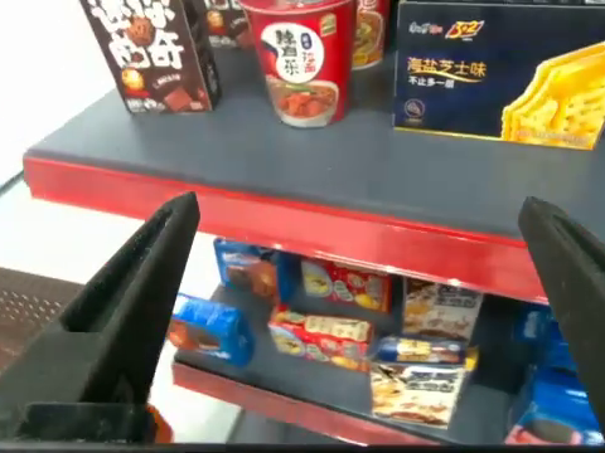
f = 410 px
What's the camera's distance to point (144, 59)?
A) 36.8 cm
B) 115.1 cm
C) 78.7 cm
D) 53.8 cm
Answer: A
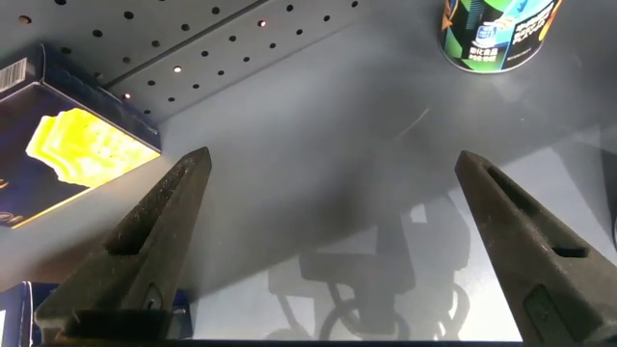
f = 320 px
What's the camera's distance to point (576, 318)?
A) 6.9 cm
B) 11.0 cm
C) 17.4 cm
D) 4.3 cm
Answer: A
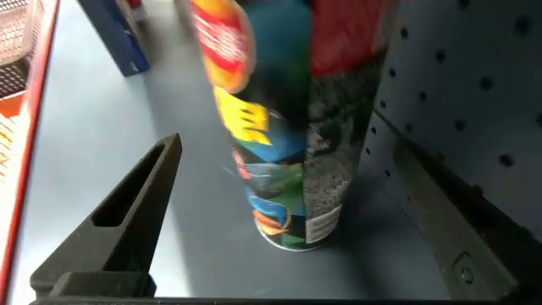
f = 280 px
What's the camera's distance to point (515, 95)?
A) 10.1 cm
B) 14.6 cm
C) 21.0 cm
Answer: A
